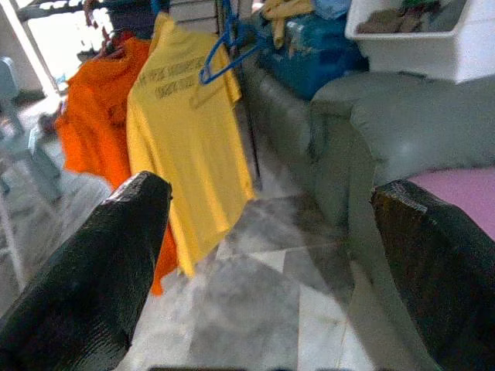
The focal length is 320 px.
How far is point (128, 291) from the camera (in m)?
0.068
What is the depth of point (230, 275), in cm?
102.2
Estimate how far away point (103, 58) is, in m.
0.668
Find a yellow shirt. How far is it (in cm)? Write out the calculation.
Pixel: (181, 147)
Opposite edges: (170, 16), (203, 258)
Size in the image = √((203 - 170)² + (258 - 16)²) = 244 px
Physical size ≈ 61.6 cm
Distance from the camera = focal length · physical size / size in the image = 320 · 61.6 / 244 = 80.8 cm
